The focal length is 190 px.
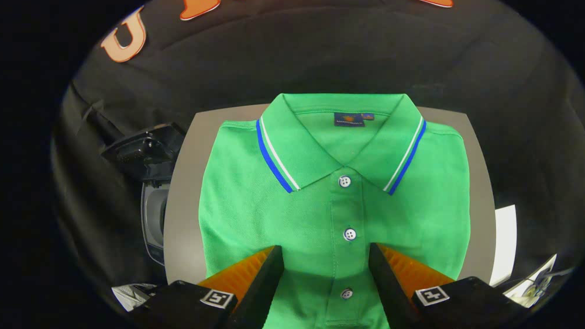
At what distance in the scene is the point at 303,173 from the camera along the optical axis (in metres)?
0.161

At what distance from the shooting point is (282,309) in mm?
107

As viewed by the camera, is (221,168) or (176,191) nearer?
(221,168)

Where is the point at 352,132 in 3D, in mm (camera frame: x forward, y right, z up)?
(177, 57, 36)

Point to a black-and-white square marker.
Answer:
(216,298)

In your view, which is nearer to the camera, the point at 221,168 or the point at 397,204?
the point at 397,204

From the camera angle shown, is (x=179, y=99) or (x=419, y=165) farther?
(x=179, y=99)

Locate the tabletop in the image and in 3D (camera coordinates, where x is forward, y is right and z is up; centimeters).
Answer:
(183,220), at (19.7, -13.6, -7.3)

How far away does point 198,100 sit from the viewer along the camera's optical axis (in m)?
0.698

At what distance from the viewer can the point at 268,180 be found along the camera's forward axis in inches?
6.64

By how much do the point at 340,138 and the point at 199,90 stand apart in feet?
2.258

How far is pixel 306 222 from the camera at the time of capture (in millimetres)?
144

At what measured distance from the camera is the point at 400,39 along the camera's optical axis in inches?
13.74

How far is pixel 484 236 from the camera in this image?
0.401 feet

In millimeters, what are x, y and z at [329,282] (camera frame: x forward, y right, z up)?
(116, 23, -102)

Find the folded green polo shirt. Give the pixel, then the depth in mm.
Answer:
[333, 215], 140 mm

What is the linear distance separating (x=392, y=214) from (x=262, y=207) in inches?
4.30

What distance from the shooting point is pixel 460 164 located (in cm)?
14.6

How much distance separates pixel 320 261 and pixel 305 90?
2.073ft

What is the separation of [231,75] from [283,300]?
26.81 inches
